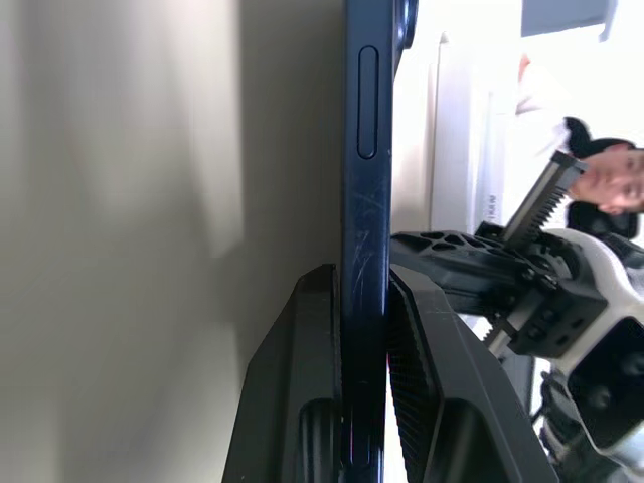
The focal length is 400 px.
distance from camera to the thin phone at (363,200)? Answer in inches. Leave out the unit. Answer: 2.9
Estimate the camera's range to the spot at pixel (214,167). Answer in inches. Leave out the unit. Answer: 3.5
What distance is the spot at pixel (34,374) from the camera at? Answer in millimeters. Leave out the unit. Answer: 64
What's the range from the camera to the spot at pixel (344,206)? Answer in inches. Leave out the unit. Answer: 2.9
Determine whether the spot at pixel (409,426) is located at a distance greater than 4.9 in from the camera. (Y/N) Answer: N
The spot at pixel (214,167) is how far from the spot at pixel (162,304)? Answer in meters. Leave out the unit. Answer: 0.032
